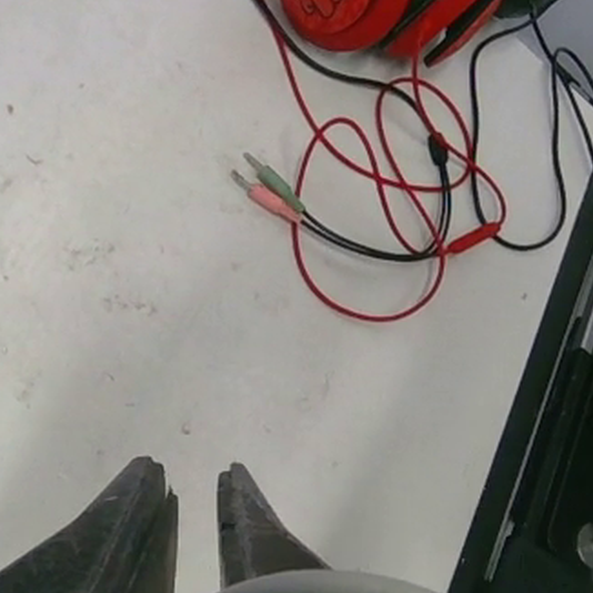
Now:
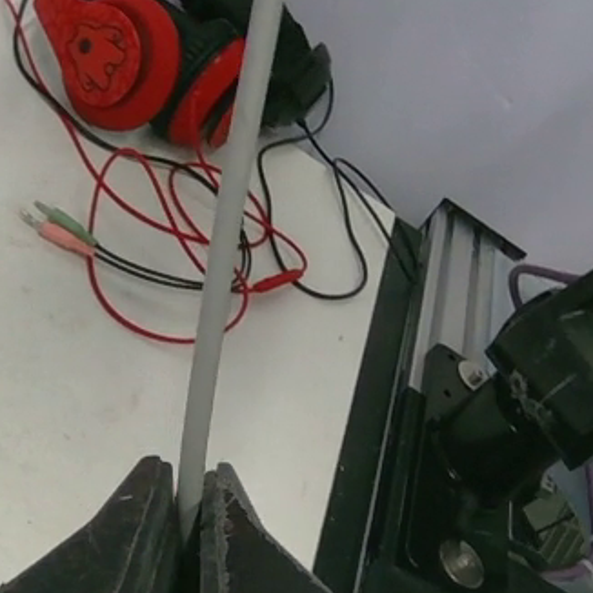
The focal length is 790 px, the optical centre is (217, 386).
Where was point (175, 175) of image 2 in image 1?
[384, 98]
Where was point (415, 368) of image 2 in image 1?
[591, 324]
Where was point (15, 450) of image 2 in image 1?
[223, 446]
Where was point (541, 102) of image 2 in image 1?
out of view
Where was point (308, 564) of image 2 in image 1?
[459, 547]
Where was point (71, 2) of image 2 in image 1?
out of view
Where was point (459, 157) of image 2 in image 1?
out of view
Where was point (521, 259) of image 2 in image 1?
out of view
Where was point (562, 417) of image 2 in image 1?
out of view
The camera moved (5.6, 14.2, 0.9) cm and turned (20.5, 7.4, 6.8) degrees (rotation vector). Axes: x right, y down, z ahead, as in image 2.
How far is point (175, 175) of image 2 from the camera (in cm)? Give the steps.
In image 1: (384, 98)
Lens distortion: small
With the camera's turn undone = (384, 98) rotated by (-20.5, -7.4, -6.8) degrees = (256, 384)
Shift in y = 384 − 175 = 209 px
Pixels from centre = 384 − 386 = -2 px
Depth = (focal length × move down − pixels from centre × move ahead) ÷ shift = (790 × 14.2 − (-2) × 0.9) ÷ 209 = (11218 − (-1.8)) ÷ 209 = 11219.8 ÷ 209 = 53.7 cm
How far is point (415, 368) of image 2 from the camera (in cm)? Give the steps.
In image 1: (591, 324)
Lens distortion: small
With the camera's turn undone = (591, 324) rotated by (-20.5, -7.4, -6.8) degrees = (487, 570)
Shift in y = 570 − 368 = 202 px
Pixels from centre = 570 − 386 = 184 px
Depth = (focal length × move down − pixels from centre × move ahead) ÷ shift = (790 × 14.2 − 184 × 0.9) ÷ 202 = (11218 − 165.6) ÷ 202 = 11052.4 ÷ 202 = 54.7 cm
